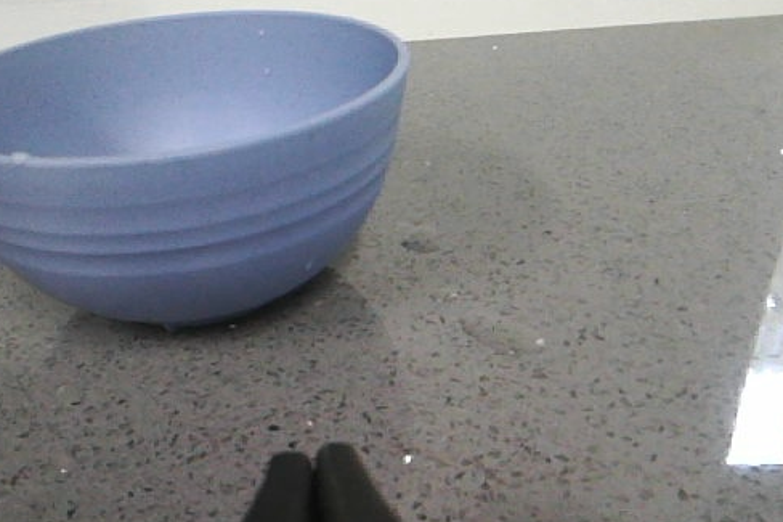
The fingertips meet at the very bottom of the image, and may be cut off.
Projected onto the approach axis, the distance from the fingertips to the bowl at 167,169 comes to 79 mm.
The arm's lateral step to align the jaws with the bowl at 167,169 is 34 mm to the left.
